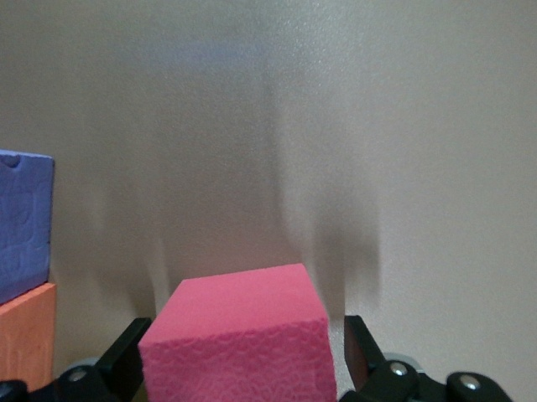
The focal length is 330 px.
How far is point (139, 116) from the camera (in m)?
0.149
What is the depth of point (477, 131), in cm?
15.2
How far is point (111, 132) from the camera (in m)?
0.149
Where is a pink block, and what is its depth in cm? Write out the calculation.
Pixel: (237, 337)
Opposite edges: (141, 354), (326, 331)
Span in the image = sqrt((326 - 141)^2 + (354 - 331)^2) = 186 px
Physical span: about 5.7 cm
Depth = focal length * physical span / span in the image = 330 * 5.7 / 186 = 10.1 cm
